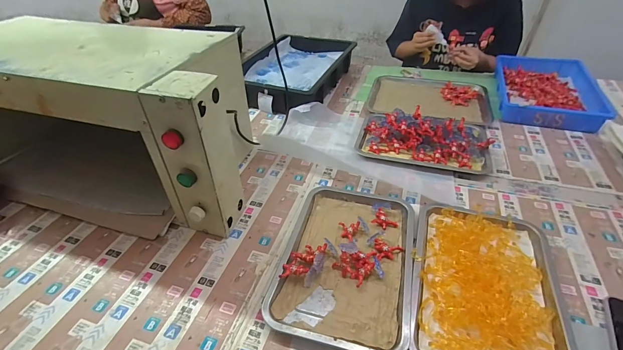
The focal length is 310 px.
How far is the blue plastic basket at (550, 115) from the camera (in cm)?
94.4
